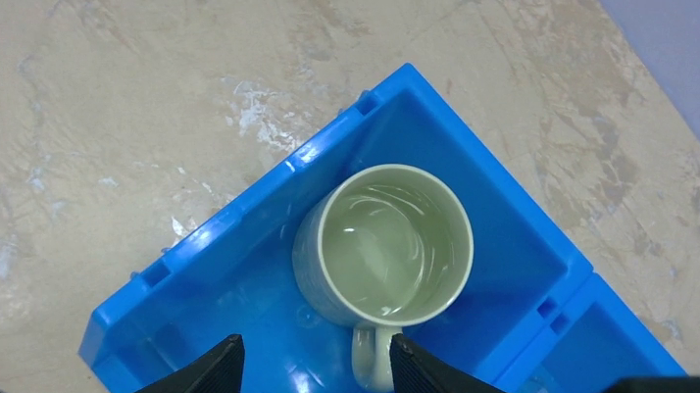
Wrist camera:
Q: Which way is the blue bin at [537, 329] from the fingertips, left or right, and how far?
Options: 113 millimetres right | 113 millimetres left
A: 113 millimetres right
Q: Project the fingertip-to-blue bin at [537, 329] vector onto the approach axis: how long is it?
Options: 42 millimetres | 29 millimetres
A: 42 millimetres
